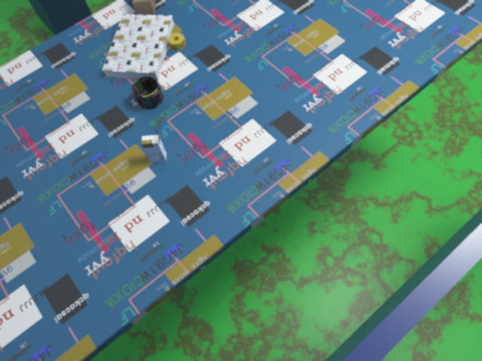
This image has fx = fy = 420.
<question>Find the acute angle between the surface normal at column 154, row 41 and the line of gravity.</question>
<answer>Roughly 0 degrees</answer>
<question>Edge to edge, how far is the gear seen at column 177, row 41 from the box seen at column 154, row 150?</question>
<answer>Roughly 11.7 in</answer>
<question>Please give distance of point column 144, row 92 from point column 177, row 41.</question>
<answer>Roughly 6.2 in</answer>
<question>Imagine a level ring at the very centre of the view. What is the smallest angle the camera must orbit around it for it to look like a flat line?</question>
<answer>Roughly 61 degrees</answer>
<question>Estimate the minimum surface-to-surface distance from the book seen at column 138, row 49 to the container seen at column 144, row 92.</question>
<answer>Roughly 1.1 in</answer>
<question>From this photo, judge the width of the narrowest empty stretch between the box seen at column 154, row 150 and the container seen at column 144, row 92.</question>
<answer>Roughly 4.8 in</answer>
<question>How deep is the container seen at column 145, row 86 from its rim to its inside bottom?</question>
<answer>Roughly 1.5 in</answer>
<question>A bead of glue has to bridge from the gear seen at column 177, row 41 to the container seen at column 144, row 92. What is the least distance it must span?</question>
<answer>Roughly 4.9 in</answer>
